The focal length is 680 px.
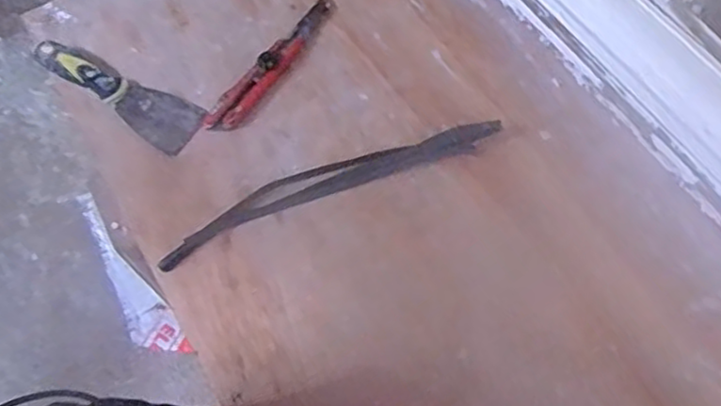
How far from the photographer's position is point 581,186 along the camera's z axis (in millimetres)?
624

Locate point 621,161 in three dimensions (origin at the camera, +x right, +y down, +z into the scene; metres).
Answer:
(0.248, -0.039, 0.639)

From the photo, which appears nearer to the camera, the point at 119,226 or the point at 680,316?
the point at 680,316

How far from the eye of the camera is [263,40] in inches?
27.92

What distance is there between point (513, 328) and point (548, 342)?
3.0cm

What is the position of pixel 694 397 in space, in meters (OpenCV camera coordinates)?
(0.270, 0.157, 0.546)

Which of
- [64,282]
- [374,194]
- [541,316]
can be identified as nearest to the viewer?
[541,316]

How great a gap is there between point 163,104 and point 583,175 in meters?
0.412

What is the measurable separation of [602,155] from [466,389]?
26.2 cm

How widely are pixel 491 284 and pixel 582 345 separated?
86 mm

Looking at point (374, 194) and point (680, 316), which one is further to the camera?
point (374, 194)

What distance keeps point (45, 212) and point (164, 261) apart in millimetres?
1061

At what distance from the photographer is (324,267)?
599mm

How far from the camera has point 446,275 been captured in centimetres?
58.2

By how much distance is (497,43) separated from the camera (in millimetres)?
713

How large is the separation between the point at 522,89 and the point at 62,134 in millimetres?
1270

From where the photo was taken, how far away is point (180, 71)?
2.301ft

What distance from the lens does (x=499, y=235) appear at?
1.957 ft

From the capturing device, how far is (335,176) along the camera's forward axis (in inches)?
25.31

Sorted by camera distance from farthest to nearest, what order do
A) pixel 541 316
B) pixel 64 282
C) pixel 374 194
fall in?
pixel 64 282, pixel 374 194, pixel 541 316

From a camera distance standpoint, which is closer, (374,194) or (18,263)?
(374,194)

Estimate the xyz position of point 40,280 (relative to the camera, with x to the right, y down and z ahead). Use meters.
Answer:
(-0.674, 0.163, 1.460)

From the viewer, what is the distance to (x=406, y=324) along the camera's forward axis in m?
0.570
